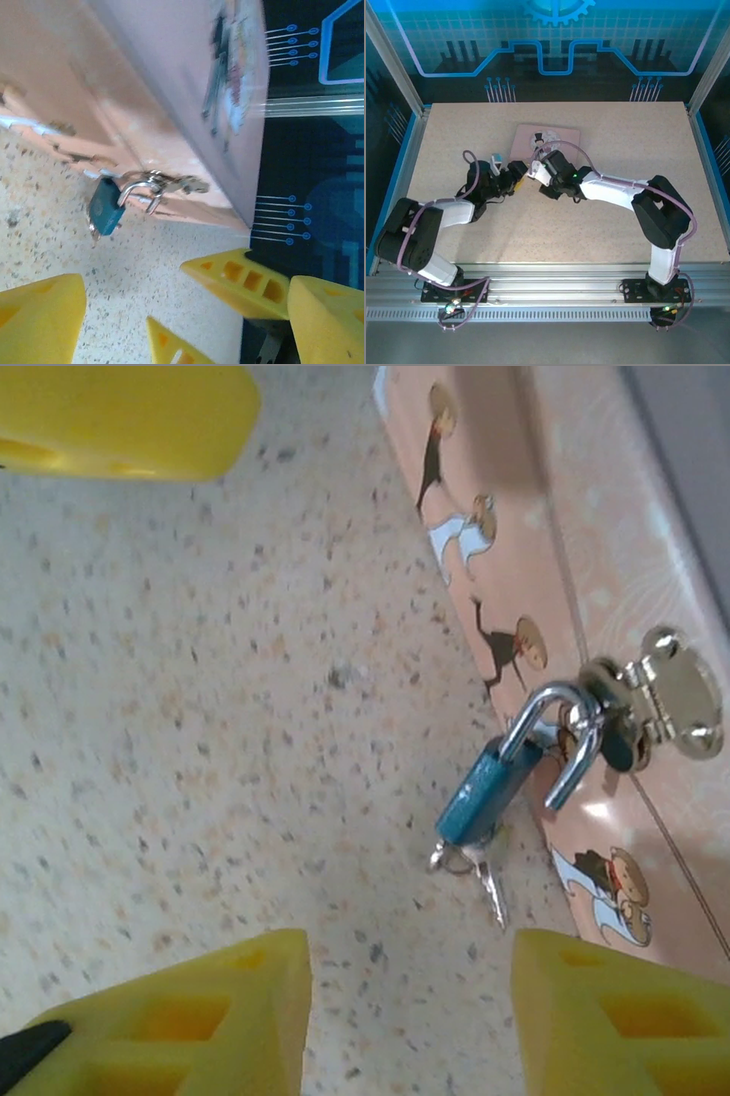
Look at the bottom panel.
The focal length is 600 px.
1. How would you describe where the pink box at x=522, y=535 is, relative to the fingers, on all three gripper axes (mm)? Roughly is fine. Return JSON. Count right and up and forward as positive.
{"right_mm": 24, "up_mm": 55, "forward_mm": 64}
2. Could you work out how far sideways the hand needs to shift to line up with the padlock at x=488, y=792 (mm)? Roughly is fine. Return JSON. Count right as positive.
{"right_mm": 18}
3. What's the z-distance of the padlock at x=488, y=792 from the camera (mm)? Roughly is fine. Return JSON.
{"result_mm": 134}
